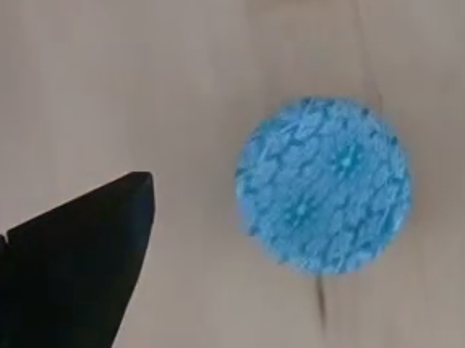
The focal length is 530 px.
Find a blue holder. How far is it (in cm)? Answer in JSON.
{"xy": [323, 185], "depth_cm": 18.1}
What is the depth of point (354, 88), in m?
0.221
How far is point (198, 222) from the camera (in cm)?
21.9
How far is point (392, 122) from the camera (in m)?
0.220
